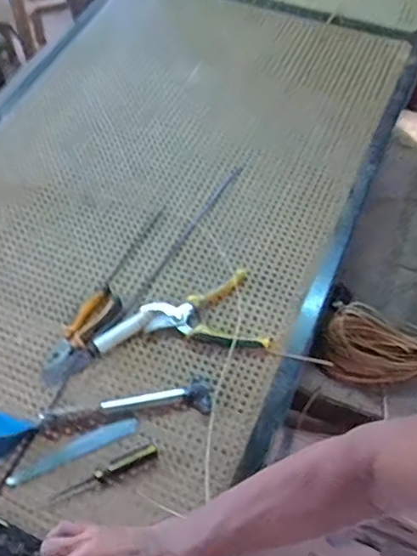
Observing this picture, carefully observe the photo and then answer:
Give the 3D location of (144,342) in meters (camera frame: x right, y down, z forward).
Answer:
(-0.095, 0.096, 0.817)

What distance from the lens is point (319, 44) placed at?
123.7cm

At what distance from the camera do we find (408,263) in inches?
40.81

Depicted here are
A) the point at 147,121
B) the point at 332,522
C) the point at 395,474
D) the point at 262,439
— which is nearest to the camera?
the point at 395,474

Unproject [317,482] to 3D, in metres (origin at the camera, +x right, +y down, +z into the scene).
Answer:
(0.095, 0.179, 0.475)

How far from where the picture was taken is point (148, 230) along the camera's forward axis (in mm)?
946

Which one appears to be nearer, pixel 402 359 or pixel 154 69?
pixel 402 359

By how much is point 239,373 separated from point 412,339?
0.305 m

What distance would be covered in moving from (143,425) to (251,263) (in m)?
0.310

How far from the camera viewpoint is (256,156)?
1002mm

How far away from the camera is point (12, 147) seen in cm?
103.6

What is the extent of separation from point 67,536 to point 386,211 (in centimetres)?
82.3

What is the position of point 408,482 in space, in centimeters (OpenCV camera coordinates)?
(14.4, 14.7, 39.3)

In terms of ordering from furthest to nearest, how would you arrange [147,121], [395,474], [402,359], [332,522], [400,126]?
1. [400,126]
2. [147,121]
3. [402,359]
4. [332,522]
5. [395,474]

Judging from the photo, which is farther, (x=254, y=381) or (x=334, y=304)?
(x=334, y=304)

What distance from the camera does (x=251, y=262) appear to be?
892 millimetres

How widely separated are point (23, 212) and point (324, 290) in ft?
1.727

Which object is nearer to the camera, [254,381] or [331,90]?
[254,381]

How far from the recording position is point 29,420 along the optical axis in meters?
0.753

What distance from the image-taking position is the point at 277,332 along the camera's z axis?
828 mm

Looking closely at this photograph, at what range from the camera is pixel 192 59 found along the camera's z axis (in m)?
1.374

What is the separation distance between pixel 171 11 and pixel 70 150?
0.495m

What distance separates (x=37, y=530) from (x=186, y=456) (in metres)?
0.210
